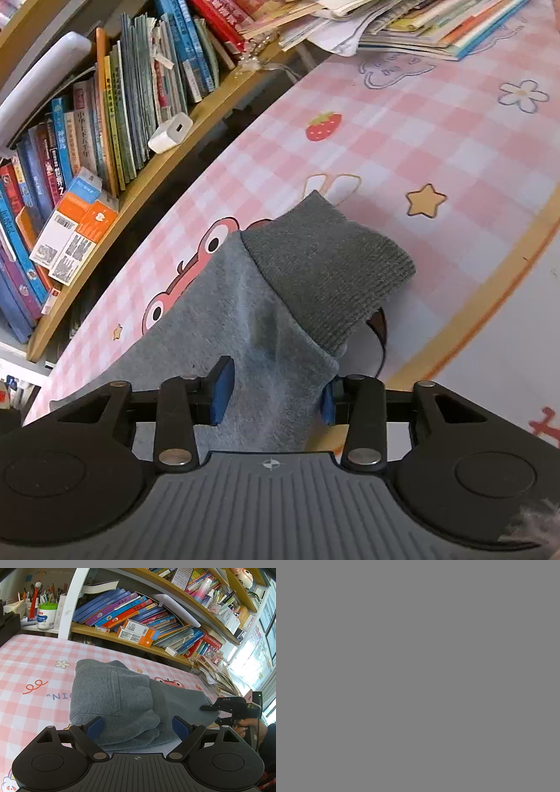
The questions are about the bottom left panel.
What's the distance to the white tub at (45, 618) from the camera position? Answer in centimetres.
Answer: 33.9 cm
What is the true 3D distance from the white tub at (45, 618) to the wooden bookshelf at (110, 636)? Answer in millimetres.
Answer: 279 mm
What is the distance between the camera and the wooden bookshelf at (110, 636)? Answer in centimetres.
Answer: 45.4 cm
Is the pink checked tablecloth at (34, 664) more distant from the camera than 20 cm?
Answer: yes
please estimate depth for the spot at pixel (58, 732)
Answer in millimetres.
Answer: 78 mm
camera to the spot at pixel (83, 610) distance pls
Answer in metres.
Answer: 0.401 m
